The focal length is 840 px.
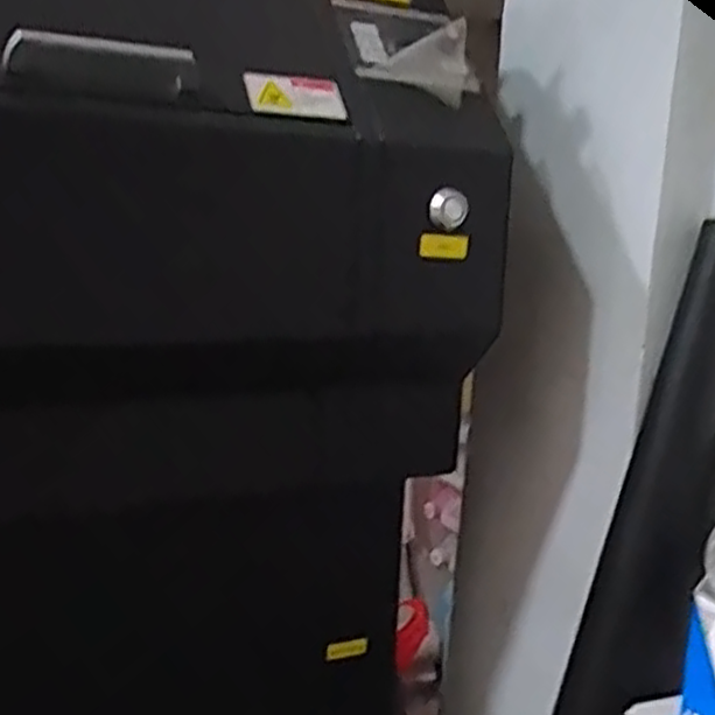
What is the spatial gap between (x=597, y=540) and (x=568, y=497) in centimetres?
5.6

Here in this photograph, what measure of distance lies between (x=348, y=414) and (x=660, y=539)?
0.928ft

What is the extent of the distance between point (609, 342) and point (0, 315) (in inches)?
19.33

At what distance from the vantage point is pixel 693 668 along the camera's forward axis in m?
0.612

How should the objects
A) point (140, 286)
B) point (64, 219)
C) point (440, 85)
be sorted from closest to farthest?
point (64, 219) → point (140, 286) → point (440, 85)

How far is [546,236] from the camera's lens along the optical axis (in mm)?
844

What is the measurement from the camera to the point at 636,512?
2.309 ft

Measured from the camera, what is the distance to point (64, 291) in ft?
1.790

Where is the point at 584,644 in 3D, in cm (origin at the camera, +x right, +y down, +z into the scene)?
(19.7, 24.8, 72.7)

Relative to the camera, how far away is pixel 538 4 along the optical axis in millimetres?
806

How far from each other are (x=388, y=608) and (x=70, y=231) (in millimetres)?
486

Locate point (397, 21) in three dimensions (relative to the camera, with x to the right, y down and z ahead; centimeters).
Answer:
(3.2, -27.0, 67.0)

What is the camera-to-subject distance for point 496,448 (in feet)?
3.072

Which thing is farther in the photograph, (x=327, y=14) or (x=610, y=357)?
(x=610, y=357)

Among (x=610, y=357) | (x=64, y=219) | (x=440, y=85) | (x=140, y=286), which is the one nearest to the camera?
(x=64, y=219)

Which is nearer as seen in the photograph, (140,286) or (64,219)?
(64,219)

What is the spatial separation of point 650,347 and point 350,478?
27.8 centimetres

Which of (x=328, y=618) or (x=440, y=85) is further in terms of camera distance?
(x=328, y=618)

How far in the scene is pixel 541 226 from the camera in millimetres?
840

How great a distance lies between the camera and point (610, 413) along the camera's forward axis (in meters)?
0.729

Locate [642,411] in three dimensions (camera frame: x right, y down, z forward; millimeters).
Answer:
(240, 45, 709)

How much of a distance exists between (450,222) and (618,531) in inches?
11.96

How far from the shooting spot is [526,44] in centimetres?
81.8
